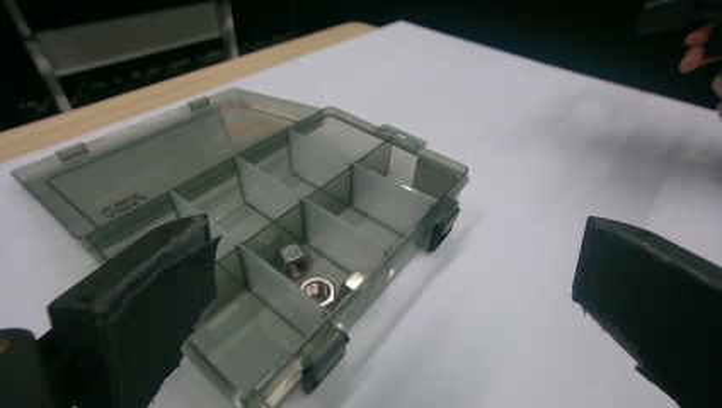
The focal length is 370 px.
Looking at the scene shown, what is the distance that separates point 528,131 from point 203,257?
0.380 metres

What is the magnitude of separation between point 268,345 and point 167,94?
34.7 centimetres

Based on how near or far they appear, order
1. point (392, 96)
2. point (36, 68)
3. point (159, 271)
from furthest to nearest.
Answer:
point (36, 68) > point (392, 96) > point (159, 271)

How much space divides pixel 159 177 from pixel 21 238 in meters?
0.092

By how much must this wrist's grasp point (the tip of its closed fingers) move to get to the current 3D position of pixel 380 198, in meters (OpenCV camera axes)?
(0.004, -0.012, 0.140)

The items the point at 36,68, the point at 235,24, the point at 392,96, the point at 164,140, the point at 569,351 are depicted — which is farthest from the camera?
the point at 235,24

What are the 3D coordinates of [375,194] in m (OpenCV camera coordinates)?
(0.010, -0.007, 0.255)

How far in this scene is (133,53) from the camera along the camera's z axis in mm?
1601

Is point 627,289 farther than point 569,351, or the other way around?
point 569,351

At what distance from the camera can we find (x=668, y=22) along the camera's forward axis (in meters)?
0.309

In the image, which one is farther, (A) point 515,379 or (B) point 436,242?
(B) point 436,242

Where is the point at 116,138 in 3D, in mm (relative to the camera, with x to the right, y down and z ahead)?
(-216, -58, 324)

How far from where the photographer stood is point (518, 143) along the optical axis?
0.367 m

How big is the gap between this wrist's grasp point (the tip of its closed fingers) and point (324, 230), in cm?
11.8

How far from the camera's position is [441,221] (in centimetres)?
23.3

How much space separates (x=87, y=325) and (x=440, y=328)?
18.9 cm

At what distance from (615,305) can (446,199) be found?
16.3cm

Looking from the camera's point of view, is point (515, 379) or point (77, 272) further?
point (77, 272)

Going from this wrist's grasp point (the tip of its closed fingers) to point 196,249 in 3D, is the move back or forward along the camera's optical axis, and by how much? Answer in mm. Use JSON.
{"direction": "back", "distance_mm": 37}

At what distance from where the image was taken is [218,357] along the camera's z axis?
19.2cm

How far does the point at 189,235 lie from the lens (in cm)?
7.5

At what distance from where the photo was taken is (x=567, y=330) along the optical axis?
21.7cm

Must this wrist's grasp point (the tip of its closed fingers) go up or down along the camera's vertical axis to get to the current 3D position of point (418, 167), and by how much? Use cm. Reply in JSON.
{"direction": "up", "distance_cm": 3.6}

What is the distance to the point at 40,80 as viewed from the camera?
1.332 metres

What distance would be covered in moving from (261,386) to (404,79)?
40.0 cm

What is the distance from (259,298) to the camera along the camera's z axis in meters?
0.217

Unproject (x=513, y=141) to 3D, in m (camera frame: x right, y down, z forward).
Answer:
(0.152, -0.062, 0.368)
